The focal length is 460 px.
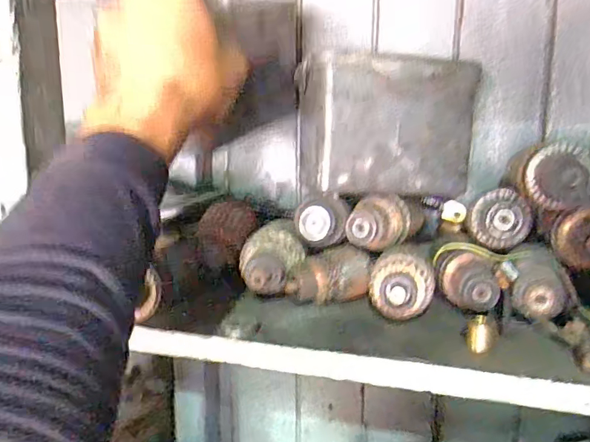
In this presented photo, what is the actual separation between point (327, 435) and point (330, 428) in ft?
0.041

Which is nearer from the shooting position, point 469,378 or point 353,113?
point 469,378

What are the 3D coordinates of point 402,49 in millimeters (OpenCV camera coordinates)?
(120, -189, 500)

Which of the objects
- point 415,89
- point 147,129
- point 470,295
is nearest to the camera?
point 147,129

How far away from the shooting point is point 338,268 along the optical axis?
14.87 inches

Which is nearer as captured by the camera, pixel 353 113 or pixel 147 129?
pixel 147 129

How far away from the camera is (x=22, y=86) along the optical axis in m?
0.329

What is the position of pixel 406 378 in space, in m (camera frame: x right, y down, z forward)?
(0.071, 0.098, 0.284)

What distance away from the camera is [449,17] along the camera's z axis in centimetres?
48.1

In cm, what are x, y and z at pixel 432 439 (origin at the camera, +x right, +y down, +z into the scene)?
(17.2, 27.2, 56.2)

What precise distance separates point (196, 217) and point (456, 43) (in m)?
0.329

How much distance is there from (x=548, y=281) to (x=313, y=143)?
21.5 centimetres

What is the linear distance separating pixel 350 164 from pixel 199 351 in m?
0.190

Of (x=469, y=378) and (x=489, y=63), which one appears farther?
(x=489, y=63)

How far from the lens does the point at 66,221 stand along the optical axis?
0.605ft

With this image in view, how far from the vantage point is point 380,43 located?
0.508 meters

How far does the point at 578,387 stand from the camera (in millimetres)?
253

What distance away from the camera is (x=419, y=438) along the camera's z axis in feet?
1.863

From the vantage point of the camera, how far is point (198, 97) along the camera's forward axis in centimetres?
25.4

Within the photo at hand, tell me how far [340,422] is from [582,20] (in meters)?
0.535

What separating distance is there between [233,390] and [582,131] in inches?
20.76

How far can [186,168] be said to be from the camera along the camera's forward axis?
0.548 metres

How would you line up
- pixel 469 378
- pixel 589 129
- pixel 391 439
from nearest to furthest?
pixel 469 378 → pixel 589 129 → pixel 391 439
